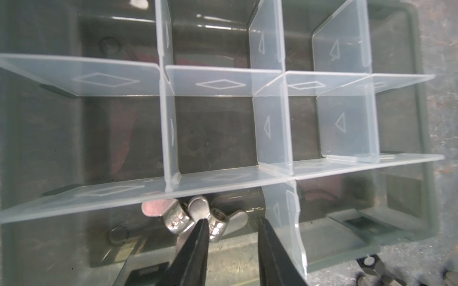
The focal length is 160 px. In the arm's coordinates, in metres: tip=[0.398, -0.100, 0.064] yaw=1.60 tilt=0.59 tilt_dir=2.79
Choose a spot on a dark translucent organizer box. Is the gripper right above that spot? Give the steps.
Dark translucent organizer box: at (411, 124)
Going straight down, the gripper lands at: (216, 203)
Error right in the image ≈ 0.179 m
Error up in the image ≈ 0.068 m
Image right, in the arm's axes = (cos(yaw), sin(yaw)) = (cos(1.60), sin(1.60)) = (-0.029, 1.000)
Image up, in the arm's axes = (-sin(yaw), cos(yaw)) = (-1.000, -0.029)
Move = error right * image right + error up * image up = 0.179 * (-0.029, 1.000) + 0.068 * (-1.000, -0.029) = (-0.073, 0.177) m
Goal = tip + move = (0.398, -0.100) + (-0.073, 0.177) = (0.325, 0.077) m
Distance to move = sqrt((-0.073)^2 + 0.177^2) = 0.191 m
Lined up (within 0.02 m)? 0.191 >= 0.02, so no
